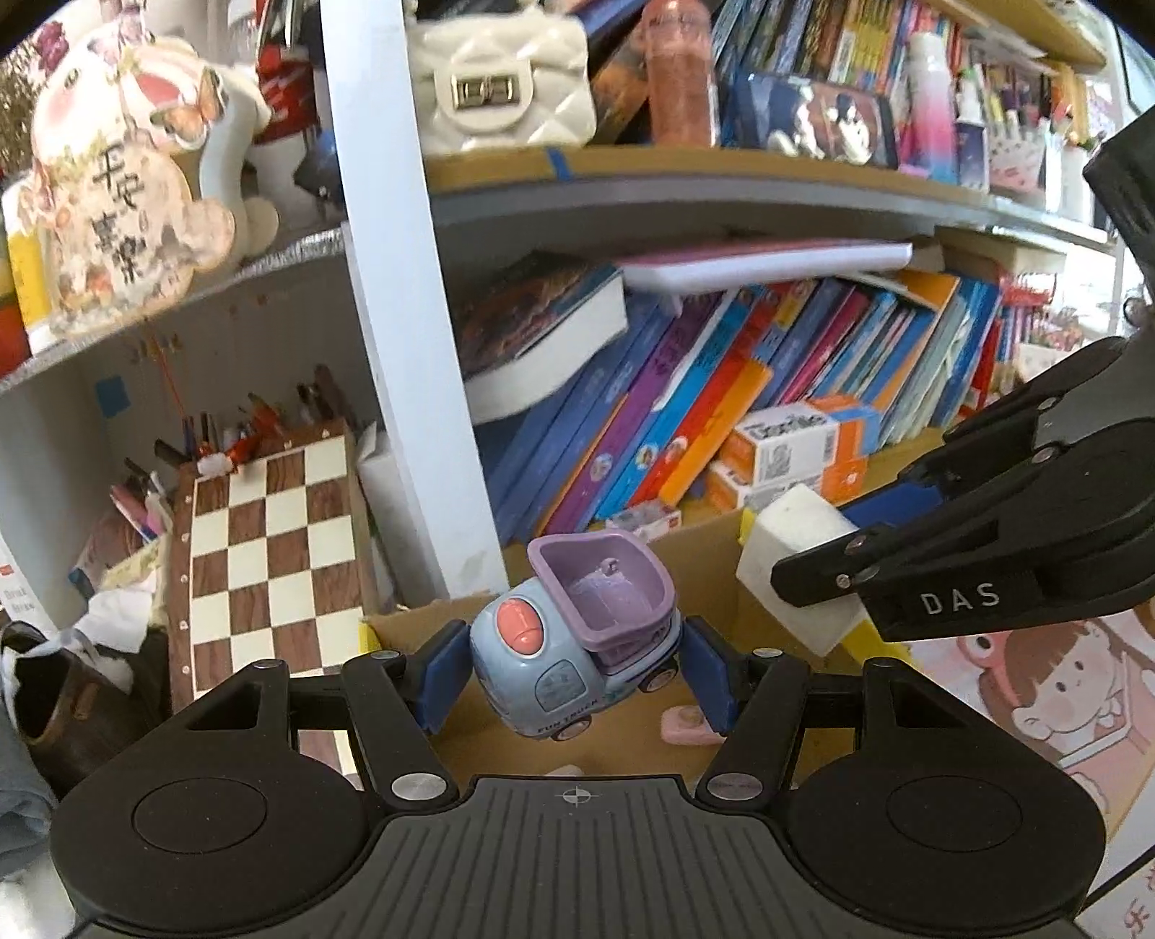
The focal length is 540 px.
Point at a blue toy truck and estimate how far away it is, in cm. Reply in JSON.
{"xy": [577, 638], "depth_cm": 11.9}
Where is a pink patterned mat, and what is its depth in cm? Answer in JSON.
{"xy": [1011, 693], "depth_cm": 28.2}
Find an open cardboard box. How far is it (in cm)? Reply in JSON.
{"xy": [714, 548], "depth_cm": 32.4}
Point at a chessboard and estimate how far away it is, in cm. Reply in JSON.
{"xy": [266, 556], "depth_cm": 29.7}
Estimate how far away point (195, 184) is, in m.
0.169
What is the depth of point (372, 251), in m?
0.222
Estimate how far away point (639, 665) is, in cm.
12.7
